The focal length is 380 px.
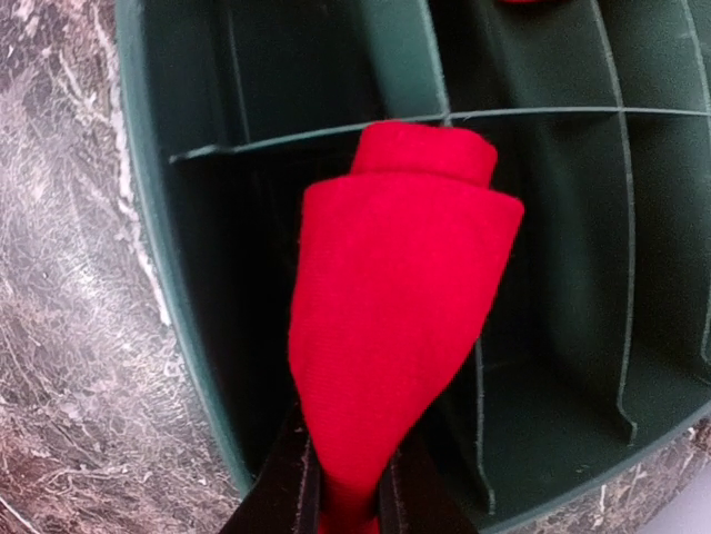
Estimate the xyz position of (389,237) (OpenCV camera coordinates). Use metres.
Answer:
(0.007, -0.005, 0.061)

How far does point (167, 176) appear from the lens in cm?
6.4

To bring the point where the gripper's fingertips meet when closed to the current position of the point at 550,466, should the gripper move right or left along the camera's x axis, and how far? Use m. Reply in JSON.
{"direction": "right", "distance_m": 0.068}

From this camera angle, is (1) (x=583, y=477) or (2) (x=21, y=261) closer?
(1) (x=583, y=477)

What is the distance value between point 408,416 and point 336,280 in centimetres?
2.6

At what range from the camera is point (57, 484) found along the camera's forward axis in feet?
0.52

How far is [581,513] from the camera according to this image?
0.725 feet

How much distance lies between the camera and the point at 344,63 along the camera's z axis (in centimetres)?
12.9

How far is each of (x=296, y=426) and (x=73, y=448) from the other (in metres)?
0.18

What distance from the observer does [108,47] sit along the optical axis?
121mm

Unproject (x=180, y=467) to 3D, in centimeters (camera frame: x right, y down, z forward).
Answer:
(-8.4, 10.2, 16.4)

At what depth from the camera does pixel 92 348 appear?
0.15 metres

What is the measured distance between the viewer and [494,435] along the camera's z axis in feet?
0.41

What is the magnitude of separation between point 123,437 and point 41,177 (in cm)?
13.0

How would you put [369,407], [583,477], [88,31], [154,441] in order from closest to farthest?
[369,407]
[583,477]
[88,31]
[154,441]

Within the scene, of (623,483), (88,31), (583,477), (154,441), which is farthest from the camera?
(623,483)

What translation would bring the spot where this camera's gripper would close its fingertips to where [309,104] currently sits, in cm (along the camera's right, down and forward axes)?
(-1.4, -9.0, 5.0)

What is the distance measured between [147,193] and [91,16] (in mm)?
135

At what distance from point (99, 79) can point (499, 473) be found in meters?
0.21

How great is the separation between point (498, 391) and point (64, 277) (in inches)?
7.69

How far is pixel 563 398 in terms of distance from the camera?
0.13 m

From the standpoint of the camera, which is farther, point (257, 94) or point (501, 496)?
point (257, 94)

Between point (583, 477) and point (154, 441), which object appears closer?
point (583, 477)

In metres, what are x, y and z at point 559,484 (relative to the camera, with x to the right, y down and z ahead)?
(0.070, 0.070, 0.097)

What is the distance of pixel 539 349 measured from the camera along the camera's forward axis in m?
0.15

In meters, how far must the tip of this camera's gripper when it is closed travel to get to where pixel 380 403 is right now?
0.02

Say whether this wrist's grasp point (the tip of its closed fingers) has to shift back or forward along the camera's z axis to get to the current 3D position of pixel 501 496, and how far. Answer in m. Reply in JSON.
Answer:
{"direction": "forward", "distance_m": 0.018}
